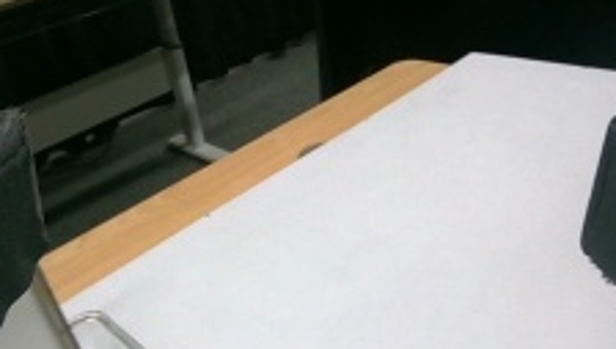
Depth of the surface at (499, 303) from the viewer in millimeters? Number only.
350

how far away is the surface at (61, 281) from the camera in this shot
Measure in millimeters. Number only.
442

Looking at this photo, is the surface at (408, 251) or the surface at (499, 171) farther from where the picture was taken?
surface at (499, 171)

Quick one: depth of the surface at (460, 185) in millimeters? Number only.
465

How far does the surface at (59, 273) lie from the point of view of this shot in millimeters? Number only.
452

